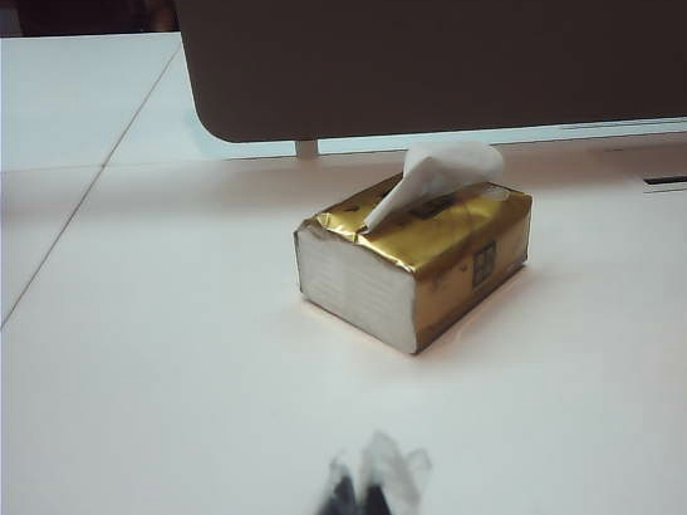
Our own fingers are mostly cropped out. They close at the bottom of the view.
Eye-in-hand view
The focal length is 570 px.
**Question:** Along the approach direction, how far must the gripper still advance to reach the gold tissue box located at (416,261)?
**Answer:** 0.215 metres

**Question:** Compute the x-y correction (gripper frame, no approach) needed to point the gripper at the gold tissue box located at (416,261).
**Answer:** 0.009 metres right and 0.068 metres down

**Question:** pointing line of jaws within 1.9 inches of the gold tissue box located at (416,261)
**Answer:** no

